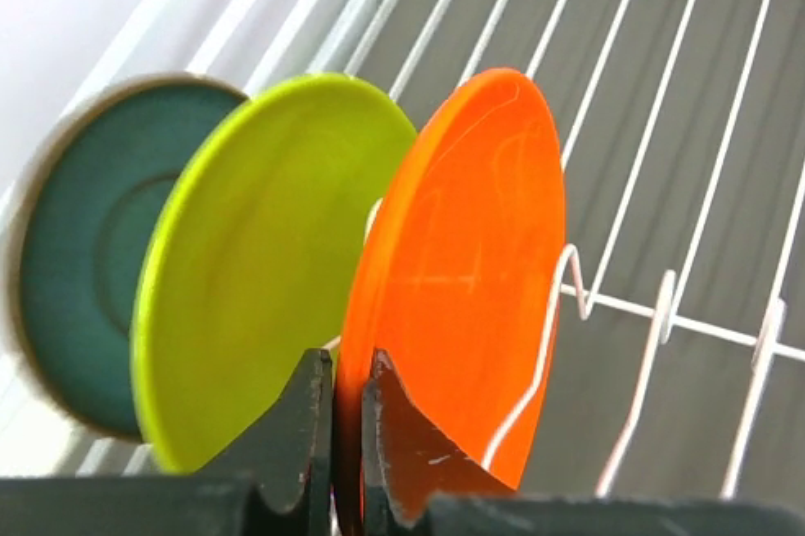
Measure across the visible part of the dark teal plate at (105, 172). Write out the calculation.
Actual size ≈ 11.6 cm
Edge pixels: (56, 399), (155, 77)
Size in pixels = √((155 - 56)² + (399 - 77)²) = 337 px
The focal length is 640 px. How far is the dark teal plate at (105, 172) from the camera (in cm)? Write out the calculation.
Distance from the camera = focal length × actual size / size in pixels = 640 × 11.6 / 337 = 22.0 cm
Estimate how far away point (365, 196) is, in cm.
23.7
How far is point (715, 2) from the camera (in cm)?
31.3
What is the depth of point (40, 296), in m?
0.209
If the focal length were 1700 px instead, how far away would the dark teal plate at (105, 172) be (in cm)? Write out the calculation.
Distance from the camera = focal length × actual size / size in pixels = 1700 × 11.6 / 337 = 58.5 cm
